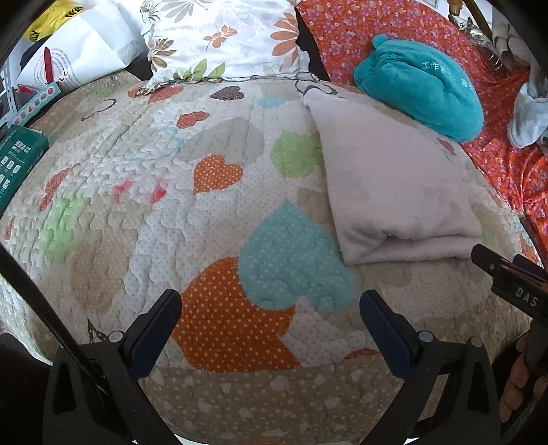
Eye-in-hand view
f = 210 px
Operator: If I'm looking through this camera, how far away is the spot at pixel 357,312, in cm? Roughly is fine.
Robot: Roughly 13 cm.
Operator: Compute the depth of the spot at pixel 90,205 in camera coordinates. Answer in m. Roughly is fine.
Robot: Roughly 0.17 m.
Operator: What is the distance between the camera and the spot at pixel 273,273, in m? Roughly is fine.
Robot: Roughly 0.15 m.
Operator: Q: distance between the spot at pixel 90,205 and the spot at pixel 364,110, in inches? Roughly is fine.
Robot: Roughly 14 in.
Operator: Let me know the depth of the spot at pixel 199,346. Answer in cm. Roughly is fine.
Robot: Roughly 12 cm.
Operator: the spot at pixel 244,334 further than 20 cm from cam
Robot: No.
